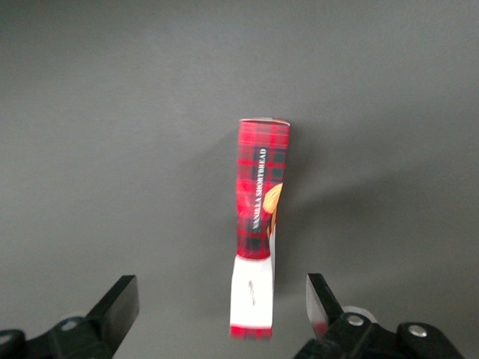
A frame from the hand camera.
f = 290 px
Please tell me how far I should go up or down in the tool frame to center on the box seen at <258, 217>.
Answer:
up: 1.0 cm
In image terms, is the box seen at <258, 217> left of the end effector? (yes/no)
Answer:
no
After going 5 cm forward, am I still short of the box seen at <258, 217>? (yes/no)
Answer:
yes
